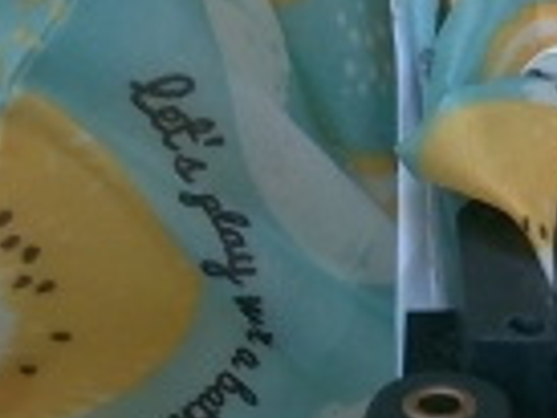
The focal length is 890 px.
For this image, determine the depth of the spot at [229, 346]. It's 116 millimetres away.
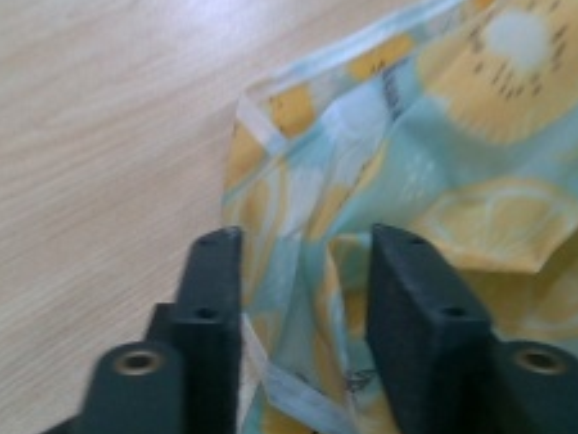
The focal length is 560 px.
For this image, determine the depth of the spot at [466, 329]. It's 73 millimetres away.
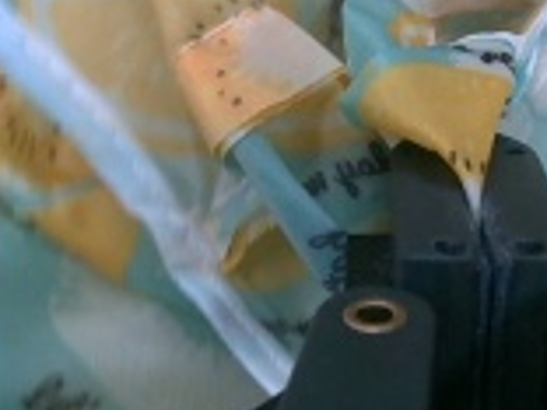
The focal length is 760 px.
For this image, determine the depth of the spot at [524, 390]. It's 78 millimetres away.
